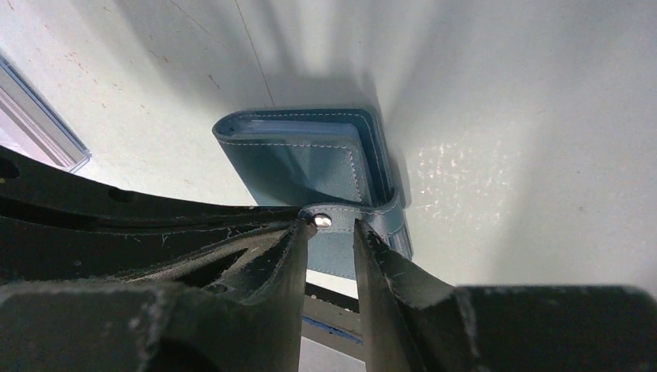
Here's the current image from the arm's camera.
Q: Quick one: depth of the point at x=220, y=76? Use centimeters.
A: 14.9 cm.
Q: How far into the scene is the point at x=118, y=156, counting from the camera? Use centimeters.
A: 25.7 cm.
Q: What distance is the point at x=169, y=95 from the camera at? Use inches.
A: 6.9 in.
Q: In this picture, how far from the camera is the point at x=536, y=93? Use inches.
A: 3.9 in.
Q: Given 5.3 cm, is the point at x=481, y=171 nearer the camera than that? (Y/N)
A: N.
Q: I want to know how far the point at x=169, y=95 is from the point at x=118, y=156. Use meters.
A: 0.117 m.
